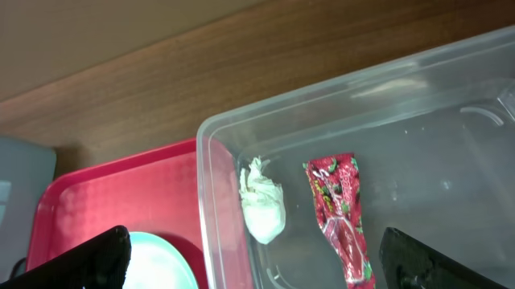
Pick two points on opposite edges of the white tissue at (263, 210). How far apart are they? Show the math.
True span: about 9.1 cm
Edges: (255, 157), (269, 241)
Apparent span = sqrt((269 - 255)^2 + (241 - 157)^2) = 85 px
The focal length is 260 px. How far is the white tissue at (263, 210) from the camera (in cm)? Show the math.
Distance from the camera = focal length * true span / apparent span = 260 * 9.1 / 85 = 27.8 cm
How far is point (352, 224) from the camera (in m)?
0.256
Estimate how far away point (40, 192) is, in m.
0.384
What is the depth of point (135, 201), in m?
0.347
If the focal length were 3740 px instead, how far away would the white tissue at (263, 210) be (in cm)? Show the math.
Distance from the camera = focal length * true span / apparent span = 3740 * 9.1 / 85 = 400.4 cm
